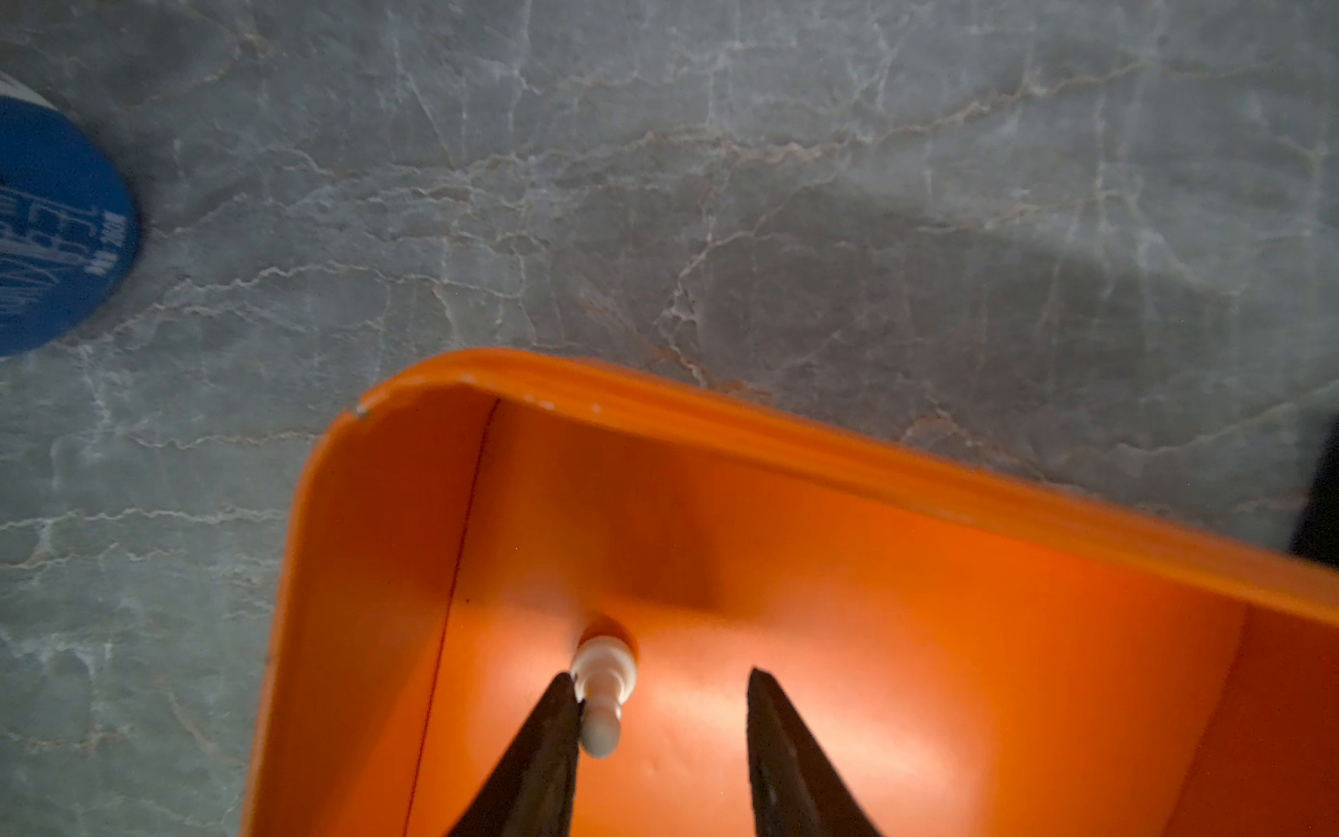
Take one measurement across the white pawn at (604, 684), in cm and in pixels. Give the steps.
True size ≈ 2.4 cm
Edge pixels: (597, 635), (615, 748)
Size in pixels = √((615 - 597)² + (748 - 635)²) = 114 px
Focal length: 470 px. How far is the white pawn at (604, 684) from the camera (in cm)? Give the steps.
Distance = focal length · true size / size in pixels = 470 · 2.4 / 114 = 9.9 cm
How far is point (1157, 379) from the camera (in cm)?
10.6
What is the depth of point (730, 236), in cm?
10.5
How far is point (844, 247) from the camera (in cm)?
10.4
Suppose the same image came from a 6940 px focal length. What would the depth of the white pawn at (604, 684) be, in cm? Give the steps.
Distance = focal length · true size / size in pixels = 6940 · 2.4 / 114 = 146.1 cm
